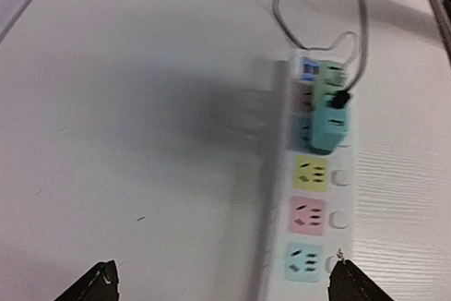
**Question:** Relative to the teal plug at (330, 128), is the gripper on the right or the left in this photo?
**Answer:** Left.

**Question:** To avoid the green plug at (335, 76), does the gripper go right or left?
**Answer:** Left.

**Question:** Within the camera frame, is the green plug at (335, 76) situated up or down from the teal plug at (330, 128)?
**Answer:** Up.

